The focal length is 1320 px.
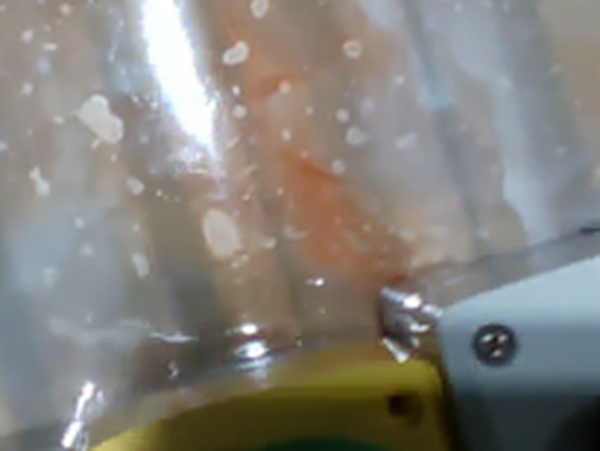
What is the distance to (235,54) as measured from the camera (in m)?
0.314

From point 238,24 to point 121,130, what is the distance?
0.037 m

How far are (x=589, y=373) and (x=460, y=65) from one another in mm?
97

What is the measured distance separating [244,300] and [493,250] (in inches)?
2.35

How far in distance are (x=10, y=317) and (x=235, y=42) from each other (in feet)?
0.278

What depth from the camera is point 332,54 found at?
1.040 feet

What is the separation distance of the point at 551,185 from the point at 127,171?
100 mm

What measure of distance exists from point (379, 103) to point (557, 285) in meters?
0.084

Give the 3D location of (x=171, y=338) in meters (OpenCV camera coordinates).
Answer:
(-0.030, 0.027, 0.314)

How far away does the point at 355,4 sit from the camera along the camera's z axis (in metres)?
0.317

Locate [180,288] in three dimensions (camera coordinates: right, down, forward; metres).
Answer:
(-0.028, 0.015, 0.314)

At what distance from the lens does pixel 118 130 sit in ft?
1.023

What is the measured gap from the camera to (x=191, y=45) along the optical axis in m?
0.313

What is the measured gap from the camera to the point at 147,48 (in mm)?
312

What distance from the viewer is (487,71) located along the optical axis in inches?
12.63

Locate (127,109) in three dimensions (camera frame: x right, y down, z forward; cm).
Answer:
(-4.1, -2.8, 31.2)

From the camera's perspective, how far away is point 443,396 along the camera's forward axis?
0.255m

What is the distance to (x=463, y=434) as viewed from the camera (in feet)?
0.819
